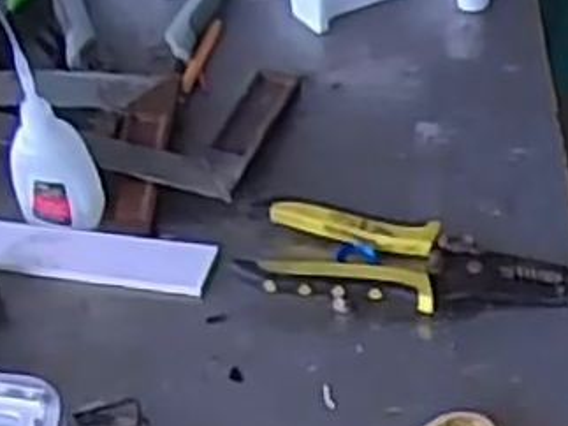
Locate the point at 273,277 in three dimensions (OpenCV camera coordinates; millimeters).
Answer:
(-5, 32, 606)

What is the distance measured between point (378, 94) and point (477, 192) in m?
0.104

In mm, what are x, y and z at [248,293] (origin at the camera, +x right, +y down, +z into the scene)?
(-18, 41, 628)

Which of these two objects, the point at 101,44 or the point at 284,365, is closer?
the point at 284,365

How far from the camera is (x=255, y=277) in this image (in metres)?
0.610

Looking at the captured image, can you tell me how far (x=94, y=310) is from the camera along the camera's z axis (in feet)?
2.073

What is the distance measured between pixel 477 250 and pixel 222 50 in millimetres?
219

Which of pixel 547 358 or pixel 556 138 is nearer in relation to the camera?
pixel 547 358

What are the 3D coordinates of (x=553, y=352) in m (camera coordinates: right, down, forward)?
(0.133, 0.069, 0.590)

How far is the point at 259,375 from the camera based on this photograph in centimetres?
59.5

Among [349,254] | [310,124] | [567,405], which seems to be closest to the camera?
[567,405]

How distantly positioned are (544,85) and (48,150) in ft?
0.949

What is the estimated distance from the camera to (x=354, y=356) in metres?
0.600

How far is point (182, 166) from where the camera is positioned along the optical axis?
2.200 ft

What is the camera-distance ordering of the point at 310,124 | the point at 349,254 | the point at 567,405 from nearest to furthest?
1. the point at 567,405
2. the point at 349,254
3. the point at 310,124

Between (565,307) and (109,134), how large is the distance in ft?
0.885

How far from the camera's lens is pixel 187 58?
2.424 ft

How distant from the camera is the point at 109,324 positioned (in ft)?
2.051

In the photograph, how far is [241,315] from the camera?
24.51 inches

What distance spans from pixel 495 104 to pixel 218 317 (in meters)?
0.215

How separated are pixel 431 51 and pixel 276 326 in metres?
0.240

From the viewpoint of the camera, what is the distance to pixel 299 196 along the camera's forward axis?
65.3cm

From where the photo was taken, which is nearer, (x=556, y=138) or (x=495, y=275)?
(x=495, y=275)
